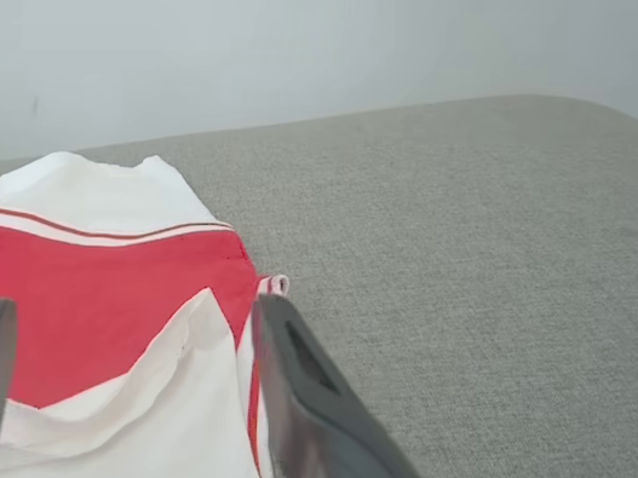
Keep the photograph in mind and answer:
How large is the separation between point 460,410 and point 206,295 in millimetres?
108

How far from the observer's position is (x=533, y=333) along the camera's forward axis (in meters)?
0.270

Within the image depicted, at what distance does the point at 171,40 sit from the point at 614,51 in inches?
18.02

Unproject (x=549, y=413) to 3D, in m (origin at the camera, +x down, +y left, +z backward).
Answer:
(0.064, -0.082, -0.236)

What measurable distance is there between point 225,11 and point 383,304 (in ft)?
1.404

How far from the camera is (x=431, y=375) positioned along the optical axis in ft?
0.806

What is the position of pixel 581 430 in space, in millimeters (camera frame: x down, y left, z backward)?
(68, -91, -231)

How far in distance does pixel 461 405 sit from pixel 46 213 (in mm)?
242

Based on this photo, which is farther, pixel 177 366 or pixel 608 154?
pixel 608 154

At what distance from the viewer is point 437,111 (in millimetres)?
509

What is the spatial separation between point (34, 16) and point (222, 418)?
513mm

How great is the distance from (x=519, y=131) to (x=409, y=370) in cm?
26.8

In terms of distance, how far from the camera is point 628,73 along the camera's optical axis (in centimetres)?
73.1

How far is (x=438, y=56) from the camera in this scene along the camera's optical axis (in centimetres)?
67.6

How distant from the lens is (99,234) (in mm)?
311

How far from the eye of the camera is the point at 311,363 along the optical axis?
9.5cm

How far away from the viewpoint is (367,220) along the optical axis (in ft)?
1.118

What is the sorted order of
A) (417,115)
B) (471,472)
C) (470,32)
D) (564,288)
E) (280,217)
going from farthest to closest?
(470,32)
(417,115)
(280,217)
(564,288)
(471,472)

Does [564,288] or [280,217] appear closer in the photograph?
[564,288]

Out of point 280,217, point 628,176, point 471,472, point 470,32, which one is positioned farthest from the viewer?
point 470,32

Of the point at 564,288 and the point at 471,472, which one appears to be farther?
the point at 564,288

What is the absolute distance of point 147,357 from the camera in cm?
21.9

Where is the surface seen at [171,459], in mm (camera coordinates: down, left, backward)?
(77, 50, -197)
